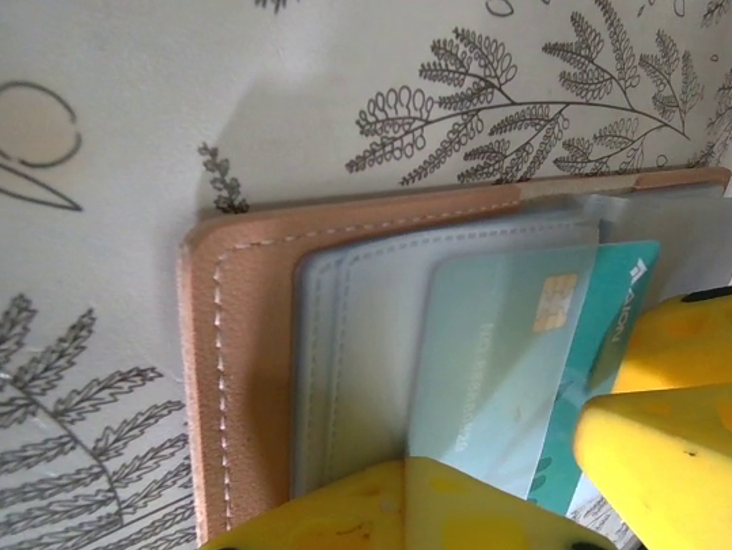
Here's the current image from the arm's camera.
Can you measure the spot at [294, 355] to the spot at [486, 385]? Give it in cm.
4.3 centimeters
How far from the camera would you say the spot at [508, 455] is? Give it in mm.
112 millimeters
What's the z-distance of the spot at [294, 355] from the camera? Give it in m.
0.070 meters
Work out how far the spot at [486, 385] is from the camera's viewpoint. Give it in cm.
9.7 centimeters
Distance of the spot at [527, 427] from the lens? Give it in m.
0.112 meters
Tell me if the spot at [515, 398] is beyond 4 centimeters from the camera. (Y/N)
Y
